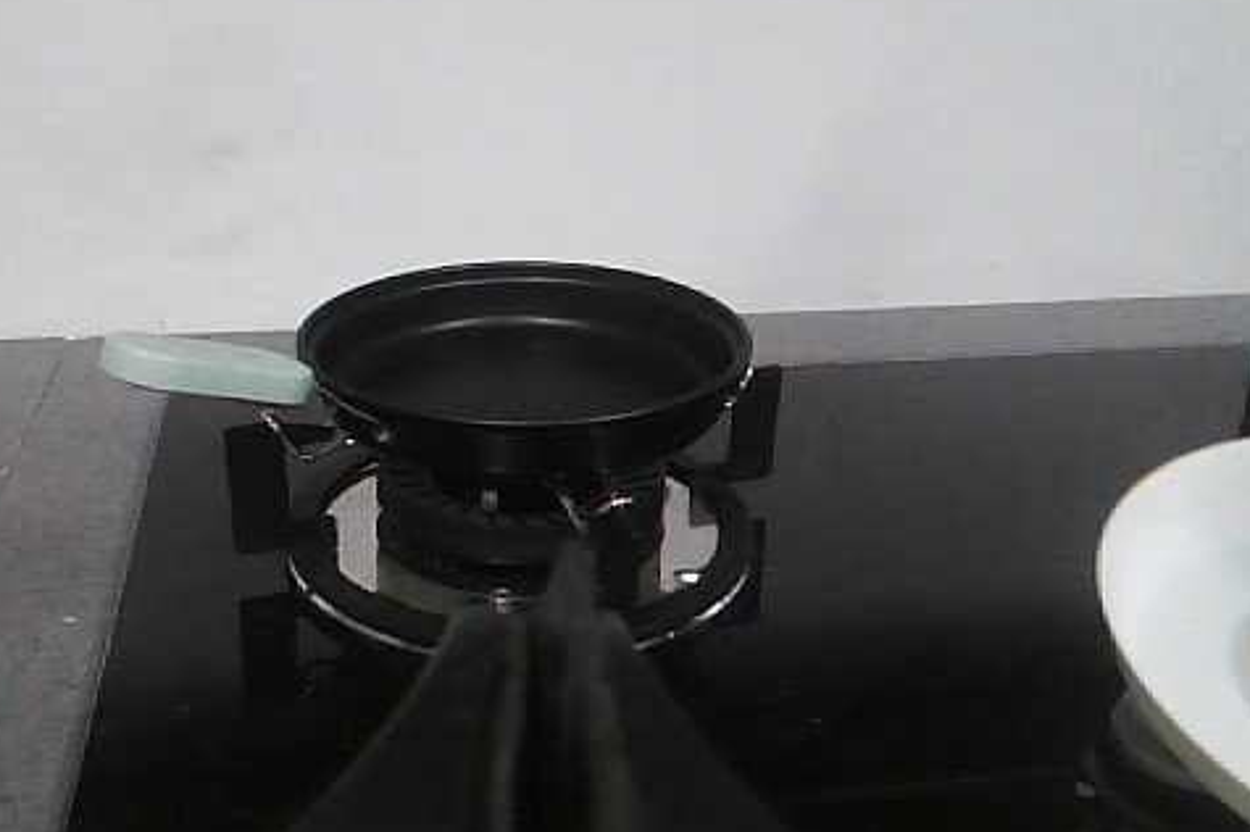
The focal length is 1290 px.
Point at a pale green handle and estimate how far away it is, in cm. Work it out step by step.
Position in the image: (203, 364)
Endpoints: (100, 354), (311, 383)
Size in pixels = √((311 − 100)² + (383 − 354)²) = 213 px
Real size ≈ 6.3 cm
Depth = focal length × real size ÷ size in pixels = 1290 × 6.3 ÷ 213 = 38.2 cm
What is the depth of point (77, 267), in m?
0.697
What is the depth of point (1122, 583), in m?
0.360
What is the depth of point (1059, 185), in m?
0.791
